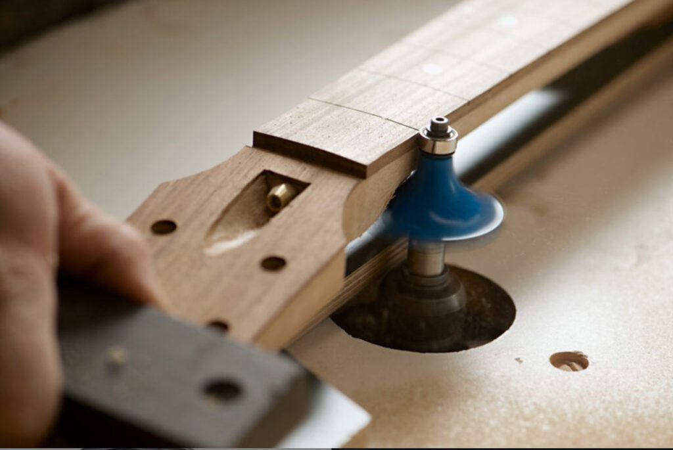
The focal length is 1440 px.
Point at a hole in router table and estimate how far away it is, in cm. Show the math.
Position in the image: (470, 319)
Edges: (337, 324), (514, 311)
Size in the image = √((514 - 337)² + (324 - 311)²) = 177 px
Physical size ≈ 6.1 cm
Distance from the camera = focal length × physical size / size in the image = 1440 × 6.1 / 177 = 49.6 cm
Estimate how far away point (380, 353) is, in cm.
47.1
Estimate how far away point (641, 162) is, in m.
0.588
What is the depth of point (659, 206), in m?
0.557
